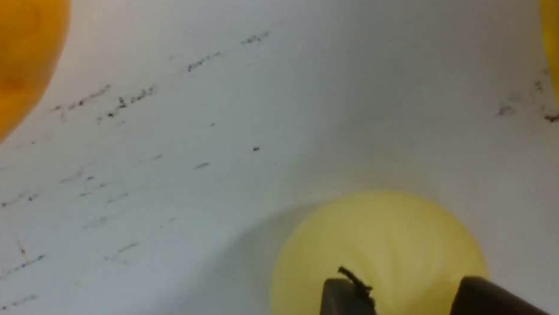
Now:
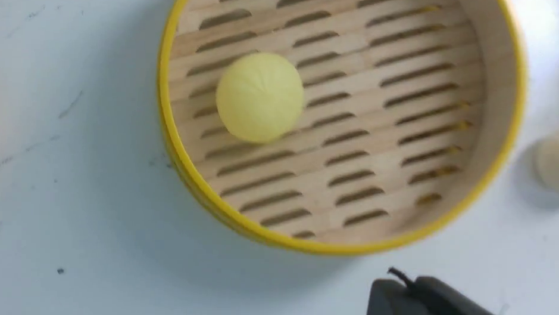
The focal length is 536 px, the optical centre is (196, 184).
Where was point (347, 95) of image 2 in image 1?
out of view
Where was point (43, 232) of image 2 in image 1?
[228, 269]
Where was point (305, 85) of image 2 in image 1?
out of view
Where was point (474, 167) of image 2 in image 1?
out of view
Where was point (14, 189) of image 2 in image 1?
[162, 165]
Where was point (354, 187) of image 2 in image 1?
out of view
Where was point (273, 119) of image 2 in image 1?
out of view
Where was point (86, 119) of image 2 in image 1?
out of view
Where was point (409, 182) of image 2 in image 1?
out of view
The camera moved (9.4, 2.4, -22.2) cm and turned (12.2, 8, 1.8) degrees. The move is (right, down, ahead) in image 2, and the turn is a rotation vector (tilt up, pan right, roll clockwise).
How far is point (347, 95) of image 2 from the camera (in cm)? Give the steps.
In image 1: out of view, so can't triangulate
Depth by eye ≈ 35.6 cm
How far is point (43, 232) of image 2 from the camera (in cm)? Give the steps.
In image 1: (228, 269)
Lens distortion: small
With the camera's turn undone = (228, 269) rotated by (-12.2, -8, -1.8) degrees = (157, 392)
Parallax in y = 392 - 232 = 160 px
Pixels from centre = 392 - 184 = 208 px
Depth = (focal length · move down - pixels from centre · move ahead) / parallax = (536 · 2.4 - 208 · (-22.2)) / 160 = (1286.4 - (-4617.6)) / 160 = 5904 / 160 = 36.9 cm
